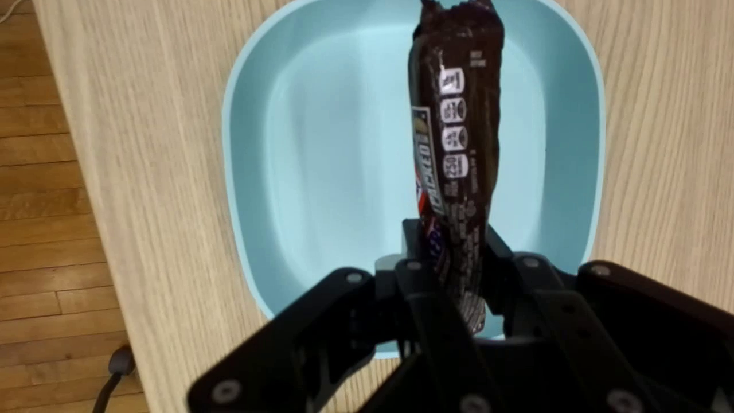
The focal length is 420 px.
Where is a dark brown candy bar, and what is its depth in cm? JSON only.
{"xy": [460, 32], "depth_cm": 11.5}
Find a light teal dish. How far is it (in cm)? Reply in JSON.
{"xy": [319, 172], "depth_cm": 22.7}
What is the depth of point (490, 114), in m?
0.124
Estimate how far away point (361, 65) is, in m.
0.216
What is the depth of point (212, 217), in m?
0.228
